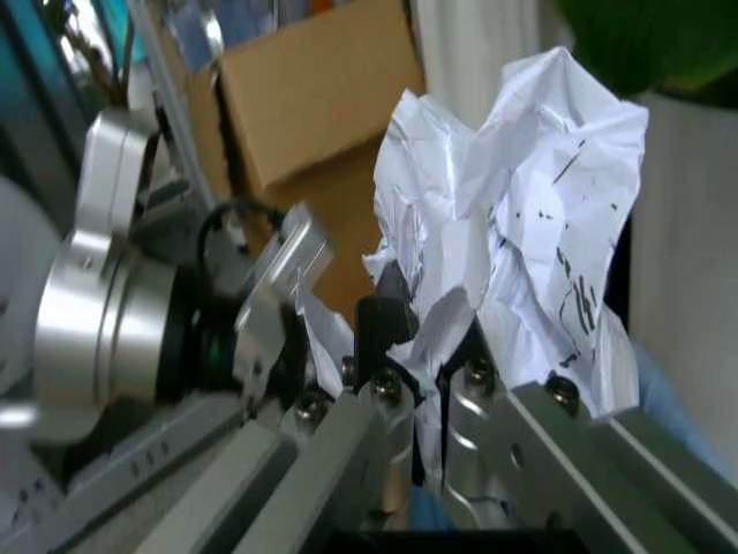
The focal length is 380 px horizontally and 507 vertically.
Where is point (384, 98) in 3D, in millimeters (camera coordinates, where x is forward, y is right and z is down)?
(641, 34, -235)

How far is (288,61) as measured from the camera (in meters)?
0.599

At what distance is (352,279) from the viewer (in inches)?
30.22

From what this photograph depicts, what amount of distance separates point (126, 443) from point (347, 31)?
734mm

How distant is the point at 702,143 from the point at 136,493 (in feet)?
3.165

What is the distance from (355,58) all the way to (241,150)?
0.225m

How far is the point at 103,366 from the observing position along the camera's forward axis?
0.630ft

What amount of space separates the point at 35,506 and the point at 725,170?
1.030m

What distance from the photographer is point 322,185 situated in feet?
2.268

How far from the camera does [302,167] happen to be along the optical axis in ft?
1.997

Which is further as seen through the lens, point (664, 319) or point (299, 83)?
point (299, 83)

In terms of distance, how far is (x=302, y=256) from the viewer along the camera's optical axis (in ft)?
0.711

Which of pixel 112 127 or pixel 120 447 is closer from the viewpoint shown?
pixel 112 127

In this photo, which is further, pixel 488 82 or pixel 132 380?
pixel 488 82

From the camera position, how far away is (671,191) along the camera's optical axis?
37.3 centimetres

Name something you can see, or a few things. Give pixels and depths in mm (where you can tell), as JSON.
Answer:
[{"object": "cardboard box", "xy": [311, 115], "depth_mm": 609}, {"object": "wad", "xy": [506, 219]}]

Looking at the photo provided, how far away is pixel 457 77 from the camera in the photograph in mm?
566

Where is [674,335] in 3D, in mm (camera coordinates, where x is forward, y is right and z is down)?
(411, 347, 47)
